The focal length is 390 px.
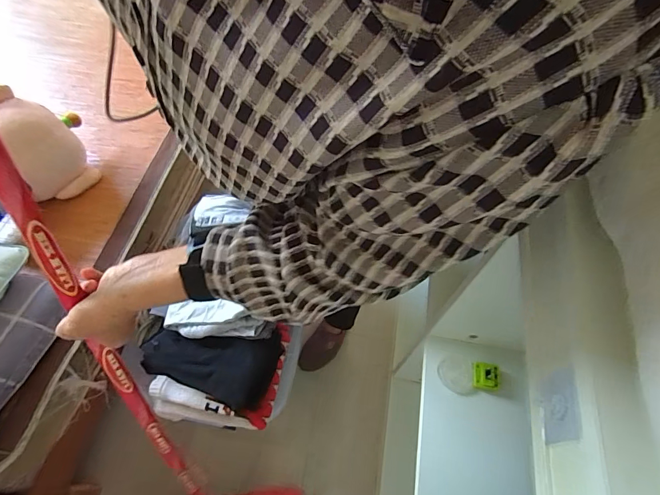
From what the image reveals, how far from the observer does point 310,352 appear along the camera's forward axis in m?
1.100

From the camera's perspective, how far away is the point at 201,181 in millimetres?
1185

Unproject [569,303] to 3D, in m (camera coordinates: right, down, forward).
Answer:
(0.170, 0.040, 0.275)

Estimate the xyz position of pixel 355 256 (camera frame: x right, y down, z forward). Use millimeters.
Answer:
(18, 7, 270)

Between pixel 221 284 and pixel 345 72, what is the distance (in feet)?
0.758

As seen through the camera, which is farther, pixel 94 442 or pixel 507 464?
pixel 94 442

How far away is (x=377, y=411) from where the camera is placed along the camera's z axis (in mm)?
1084

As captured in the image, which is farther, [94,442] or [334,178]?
[94,442]

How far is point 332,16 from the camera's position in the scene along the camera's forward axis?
0.145 m

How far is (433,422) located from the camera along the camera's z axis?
0.638 meters

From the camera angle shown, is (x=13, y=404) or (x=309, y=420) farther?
(x=309, y=420)

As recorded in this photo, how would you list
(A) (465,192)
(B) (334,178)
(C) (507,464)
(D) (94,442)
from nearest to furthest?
(A) (465,192), (B) (334,178), (C) (507,464), (D) (94,442)

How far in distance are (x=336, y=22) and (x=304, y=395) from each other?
3.482 ft

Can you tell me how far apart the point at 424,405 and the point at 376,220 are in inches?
20.91

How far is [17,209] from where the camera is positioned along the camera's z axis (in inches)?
12.18

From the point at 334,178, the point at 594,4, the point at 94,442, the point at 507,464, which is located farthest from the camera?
the point at 94,442

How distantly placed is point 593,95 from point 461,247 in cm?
11.9

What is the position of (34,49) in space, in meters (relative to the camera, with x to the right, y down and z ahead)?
(-0.891, -0.598, 1.167)

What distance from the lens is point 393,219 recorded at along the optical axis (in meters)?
0.212

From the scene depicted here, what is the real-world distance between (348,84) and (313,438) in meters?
1.047

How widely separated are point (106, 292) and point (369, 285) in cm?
24.9

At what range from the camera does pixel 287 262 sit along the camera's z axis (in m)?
0.311

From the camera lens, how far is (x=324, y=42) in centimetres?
15.1
